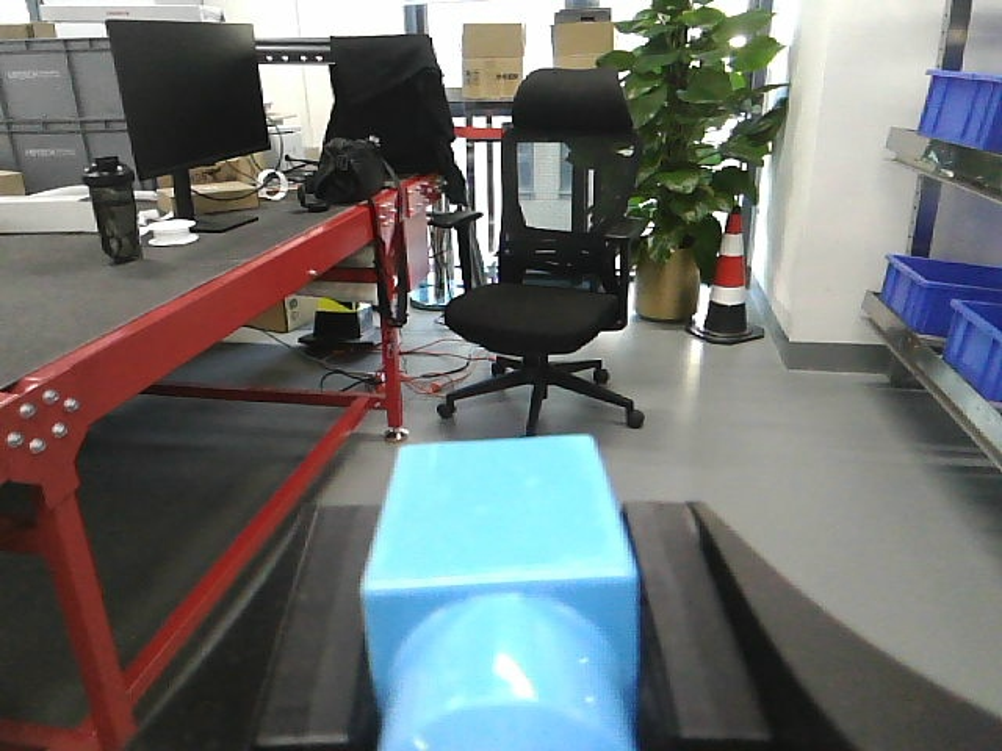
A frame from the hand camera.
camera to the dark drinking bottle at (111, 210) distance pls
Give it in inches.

roughly 60 inches

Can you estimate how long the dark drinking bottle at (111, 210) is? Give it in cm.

roughly 21 centimeters

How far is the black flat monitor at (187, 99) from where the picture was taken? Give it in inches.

roughly 67 inches

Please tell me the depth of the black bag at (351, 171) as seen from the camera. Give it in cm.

roughly 203 centimeters

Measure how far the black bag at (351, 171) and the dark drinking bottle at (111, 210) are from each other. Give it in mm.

roughly 652 millimeters

